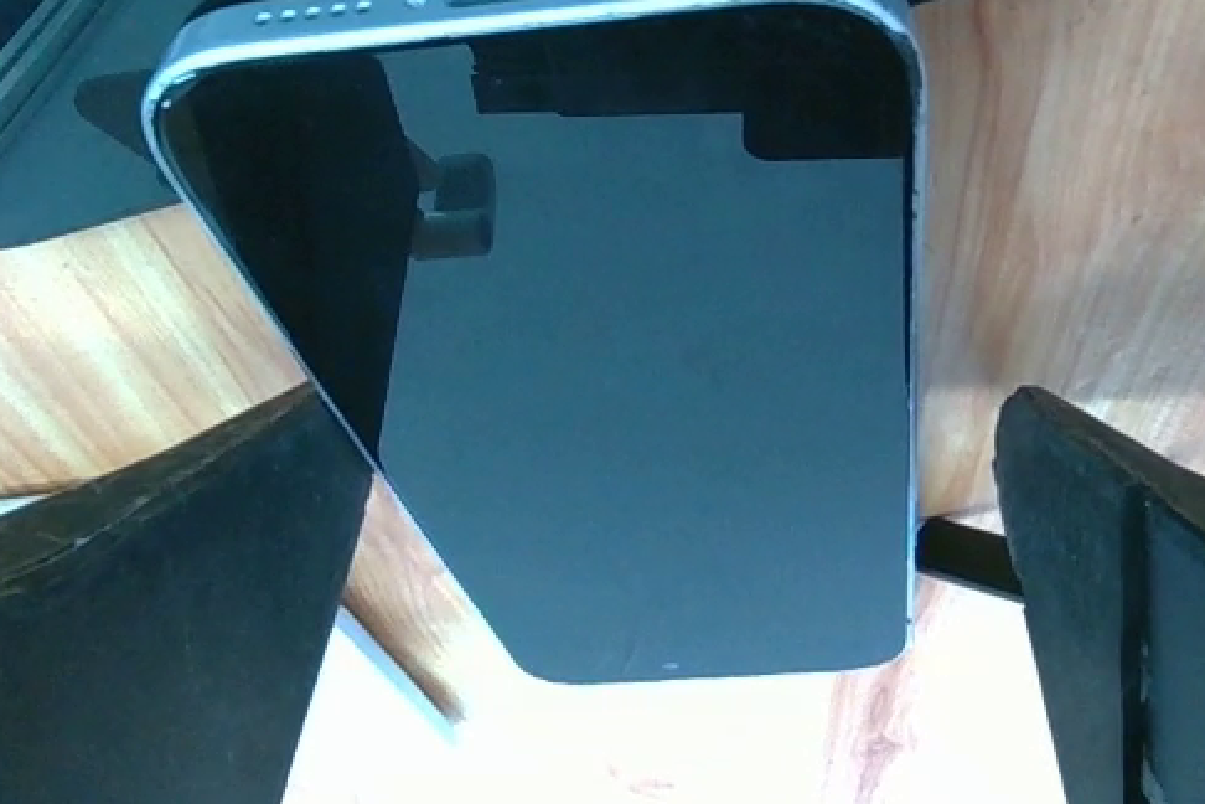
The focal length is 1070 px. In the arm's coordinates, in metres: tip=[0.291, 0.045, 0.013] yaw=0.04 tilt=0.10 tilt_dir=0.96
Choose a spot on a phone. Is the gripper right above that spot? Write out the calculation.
Phone: at (544, 177)
Going straight down, the gripper lands at: (678, 400)
Offset right in the picture ≈ -0.011 m
Offset up in the picture ≈ 0.052 m
Picture right, in the arm's axes = (cos(yaw), sin(yaw)) = (cos(0.04), sin(0.04)) = (0.999, 0.040)
Picture up, in the arm's axes = (-sin(yaw), cos(yaw)) = (-0.040, 0.999)
Move = offset right × picture right + offset up × picture up = -0.011 × (0.999, 0.040) + 0.052 × (-0.040, 0.999) = (-0.013, 0.052) m
New position = tip + move = (0.291, 0.045) + (-0.013, 0.052) = (0.278, 0.097) m
Distance to move = √((-0.013)² + 0.052²) = 0.054 m
Lined up (within 0.02 m)? 0.054 ≥ 0.02, so no
